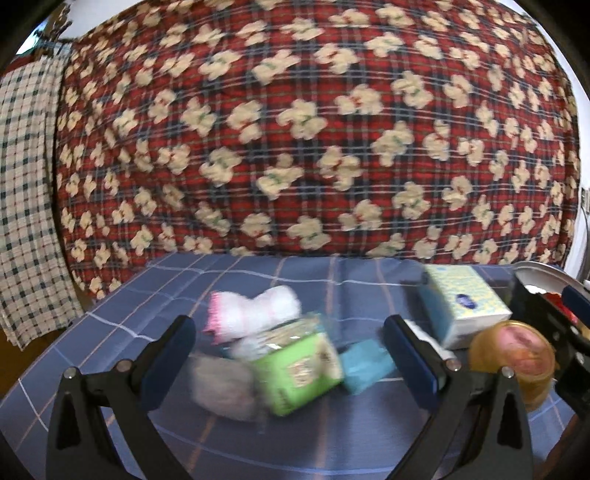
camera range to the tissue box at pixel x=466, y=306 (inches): 7
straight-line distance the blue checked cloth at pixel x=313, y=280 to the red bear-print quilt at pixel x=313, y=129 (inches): 9
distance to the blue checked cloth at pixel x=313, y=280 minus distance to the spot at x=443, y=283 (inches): 5
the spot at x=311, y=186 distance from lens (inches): 14
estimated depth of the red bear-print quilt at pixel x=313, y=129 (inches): 13
